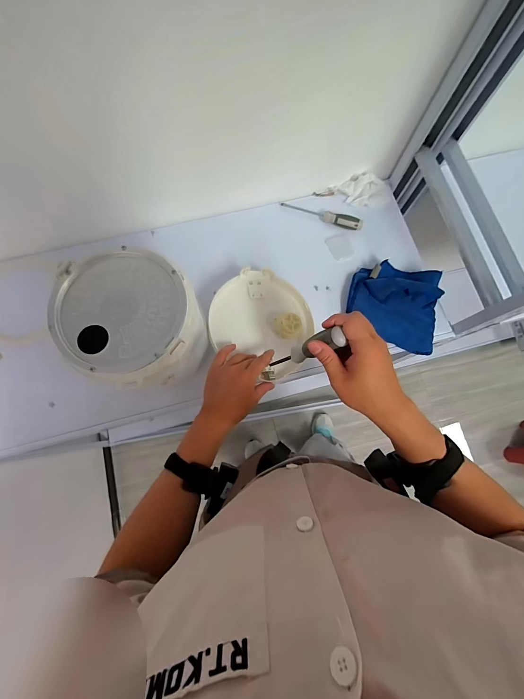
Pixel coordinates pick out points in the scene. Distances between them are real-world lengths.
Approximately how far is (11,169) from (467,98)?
3.018 feet

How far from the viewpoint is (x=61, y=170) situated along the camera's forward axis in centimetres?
67.1

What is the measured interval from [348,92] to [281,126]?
0.544 ft

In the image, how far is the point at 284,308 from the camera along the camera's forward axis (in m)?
0.612

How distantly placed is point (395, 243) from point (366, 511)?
59.3 cm

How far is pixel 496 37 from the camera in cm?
44.0

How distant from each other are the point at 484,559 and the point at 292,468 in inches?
8.21

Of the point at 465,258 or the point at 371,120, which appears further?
the point at 371,120

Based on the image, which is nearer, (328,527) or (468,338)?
(328,527)

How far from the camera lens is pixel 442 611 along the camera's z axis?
0.188 m

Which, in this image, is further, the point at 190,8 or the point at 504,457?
the point at 504,457

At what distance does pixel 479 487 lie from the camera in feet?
1.127

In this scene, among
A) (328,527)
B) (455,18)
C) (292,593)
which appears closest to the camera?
(292,593)

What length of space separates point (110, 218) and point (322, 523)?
2.740 ft

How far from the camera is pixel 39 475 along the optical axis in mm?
923

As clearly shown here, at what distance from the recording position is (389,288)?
59.8cm

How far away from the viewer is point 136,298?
0.417 metres

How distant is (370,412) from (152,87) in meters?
0.826

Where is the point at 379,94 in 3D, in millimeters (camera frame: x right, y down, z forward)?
(245, -531, 610)

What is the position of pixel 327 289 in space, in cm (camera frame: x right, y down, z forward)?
(14.4, -13.1, 64.0)

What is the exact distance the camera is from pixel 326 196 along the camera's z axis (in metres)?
0.700

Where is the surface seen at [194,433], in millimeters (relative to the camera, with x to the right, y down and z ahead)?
(-101, 126, 438)

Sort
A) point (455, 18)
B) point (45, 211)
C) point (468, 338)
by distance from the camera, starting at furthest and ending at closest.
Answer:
point (468, 338)
point (45, 211)
point (455, 18)
